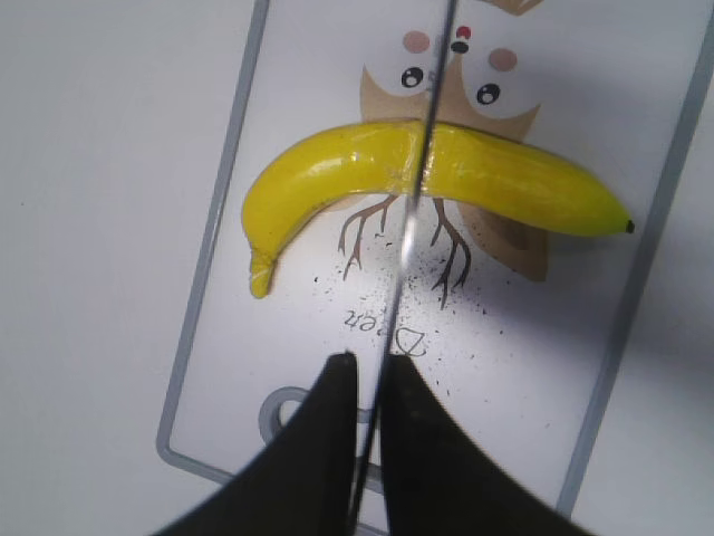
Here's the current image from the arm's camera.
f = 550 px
- How far is the plastic banana near (521, 183) in front of your fingers, counting only the gripper's forward direction (cm)? Round it. Return JSON.
- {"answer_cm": 14}
- Which way to the plastic banana near (521, 183) from the tool tip, left or right? Return JSON.
- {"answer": "right"}
